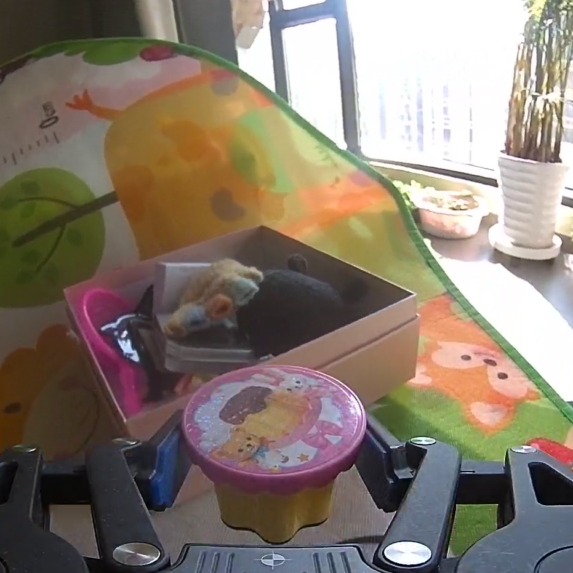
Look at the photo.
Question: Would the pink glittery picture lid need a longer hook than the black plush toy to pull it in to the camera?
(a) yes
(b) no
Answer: (b)

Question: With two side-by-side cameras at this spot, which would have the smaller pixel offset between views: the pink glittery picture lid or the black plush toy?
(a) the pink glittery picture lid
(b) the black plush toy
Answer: (b)

